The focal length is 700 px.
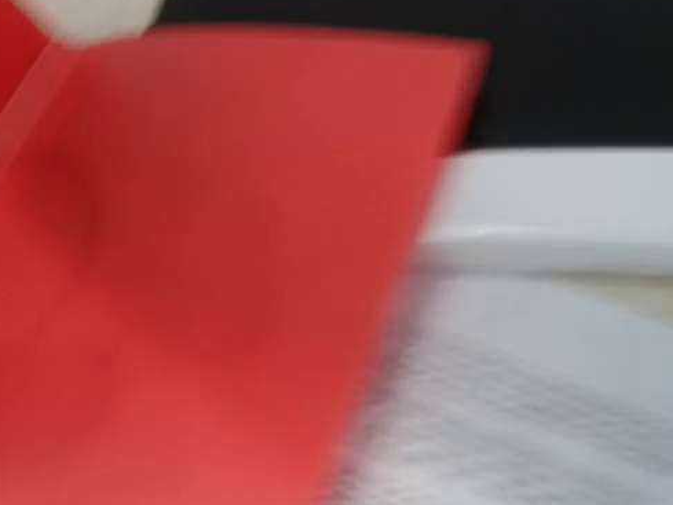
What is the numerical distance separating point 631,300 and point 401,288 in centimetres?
8.1

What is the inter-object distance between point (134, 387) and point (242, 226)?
74mm

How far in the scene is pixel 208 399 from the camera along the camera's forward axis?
242mm

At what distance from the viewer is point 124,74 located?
12.80 inches

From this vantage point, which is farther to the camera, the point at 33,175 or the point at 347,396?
the point at 33,175

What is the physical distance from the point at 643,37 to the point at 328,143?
13.1 centimetres

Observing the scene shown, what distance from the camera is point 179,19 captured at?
338 mm

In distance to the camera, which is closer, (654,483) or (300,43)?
(654,483)

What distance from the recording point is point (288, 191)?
264 mm

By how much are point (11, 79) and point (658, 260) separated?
0.326 metres

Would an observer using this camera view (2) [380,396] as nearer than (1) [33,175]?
Yes

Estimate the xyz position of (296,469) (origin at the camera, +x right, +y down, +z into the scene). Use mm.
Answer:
(-13, 71, 222)

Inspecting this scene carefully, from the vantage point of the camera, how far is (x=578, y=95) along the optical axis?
0.251 metres

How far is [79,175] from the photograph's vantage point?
31.0 centimetres

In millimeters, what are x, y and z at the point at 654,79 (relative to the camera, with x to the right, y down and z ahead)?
(119, -65, 247)

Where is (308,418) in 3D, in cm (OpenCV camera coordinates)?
(-0.9, 5.5, 22.8)

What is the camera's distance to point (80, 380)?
10.40 inches

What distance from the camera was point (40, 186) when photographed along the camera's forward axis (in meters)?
0.316

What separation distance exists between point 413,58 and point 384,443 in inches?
5.76

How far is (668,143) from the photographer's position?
0.232 metres

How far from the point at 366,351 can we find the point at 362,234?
0.042 metres
